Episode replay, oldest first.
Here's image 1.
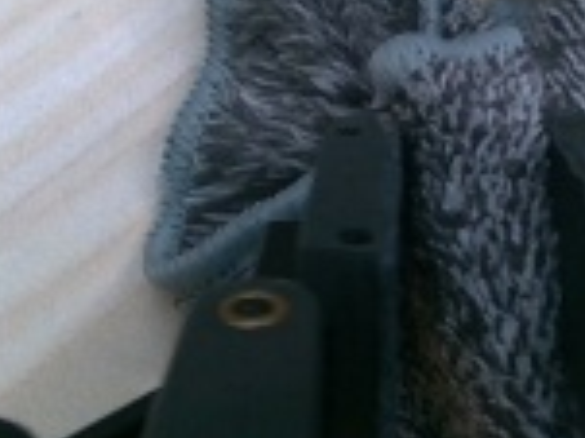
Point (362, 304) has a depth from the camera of 8 cm.
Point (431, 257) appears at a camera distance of 9 cm.
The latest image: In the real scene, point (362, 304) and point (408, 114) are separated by 3 cm, point to point.
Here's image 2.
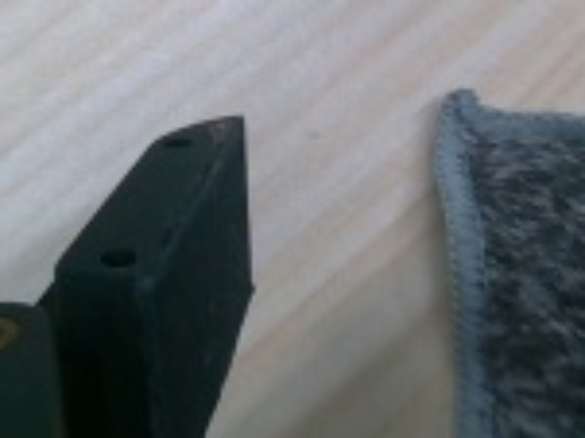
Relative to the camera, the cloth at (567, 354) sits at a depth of 12 cm.
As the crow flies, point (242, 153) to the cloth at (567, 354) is 6 cm.
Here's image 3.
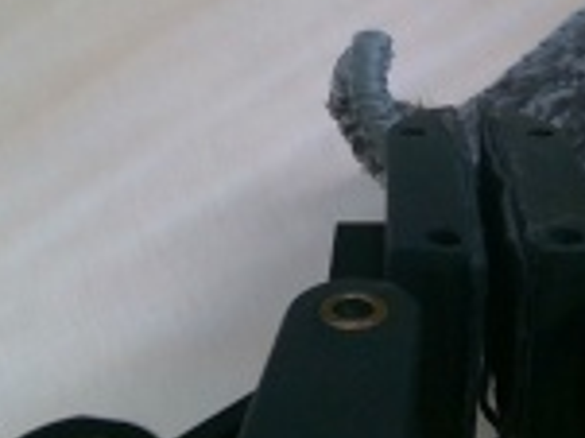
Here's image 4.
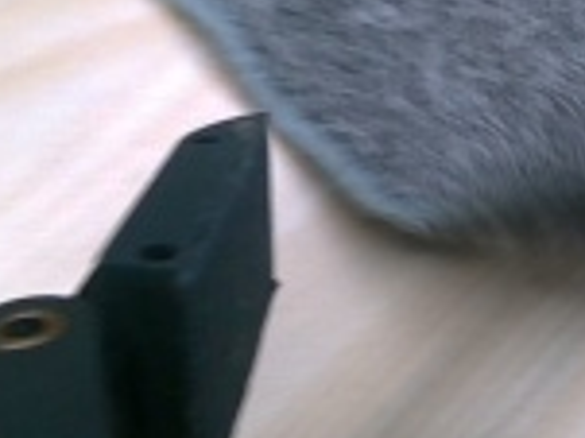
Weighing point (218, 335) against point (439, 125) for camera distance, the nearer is point (218, 335).
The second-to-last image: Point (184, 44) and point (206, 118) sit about 2 cm from each other.
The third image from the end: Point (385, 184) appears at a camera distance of 14 cm.
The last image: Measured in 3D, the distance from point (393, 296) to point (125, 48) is 8 cm.
